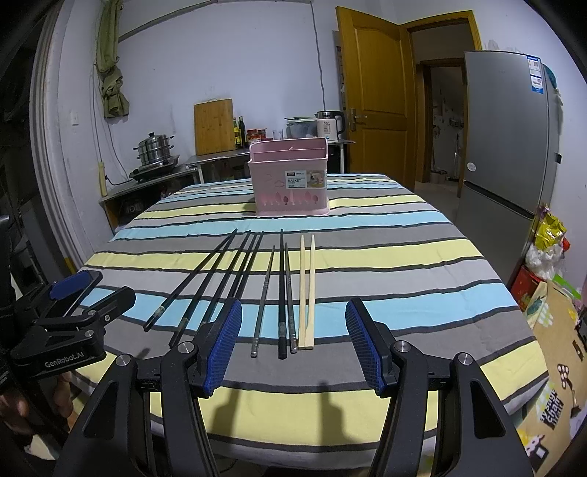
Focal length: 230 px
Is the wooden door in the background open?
Yes, it is open.
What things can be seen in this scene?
There is a table with a striped cover, a pink basket, several dark and light sticks, black and blue grippers, a pot, a cutting board, a kettle, a fridge and a wooden door.
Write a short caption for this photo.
Robot grippers at a table in a kitchen
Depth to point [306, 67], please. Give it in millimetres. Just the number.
1496
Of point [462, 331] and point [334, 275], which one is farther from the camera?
point [334, 275]
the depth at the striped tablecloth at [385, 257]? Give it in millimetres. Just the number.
284
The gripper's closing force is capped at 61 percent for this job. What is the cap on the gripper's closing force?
The closing force is capped at 61 percent.
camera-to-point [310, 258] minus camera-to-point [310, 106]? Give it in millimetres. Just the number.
-1391
